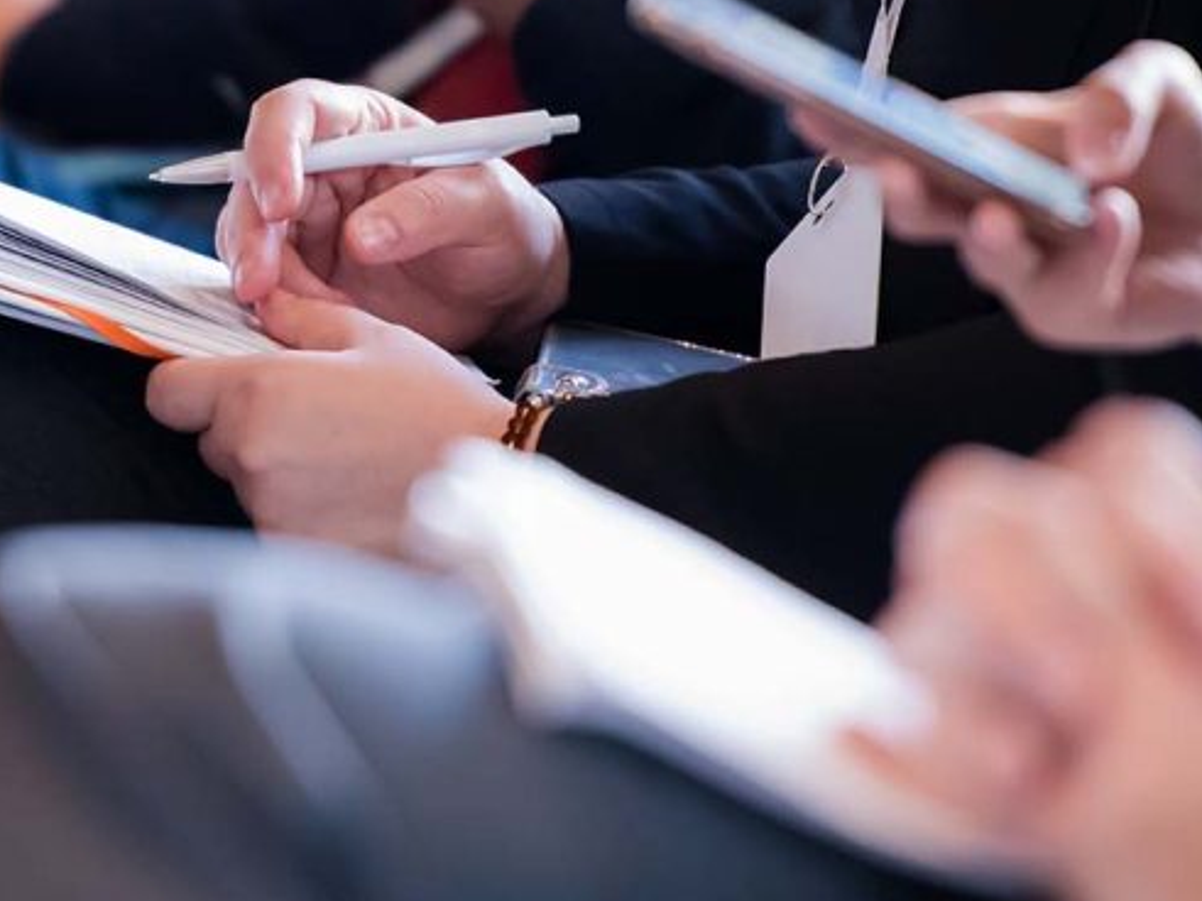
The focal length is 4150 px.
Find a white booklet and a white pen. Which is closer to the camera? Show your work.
White booklet: pixel (691, 659), depth: about 99.9 cm
White pen: pixel (395, 148), depth: about 140.8 cm
Compare the depths: 99.9 < 140.8
Closer: white booklet
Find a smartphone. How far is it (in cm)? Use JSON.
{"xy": [853, 96], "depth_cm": 110.0}
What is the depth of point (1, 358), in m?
1.387
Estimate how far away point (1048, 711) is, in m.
0.965
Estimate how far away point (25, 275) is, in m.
1.369
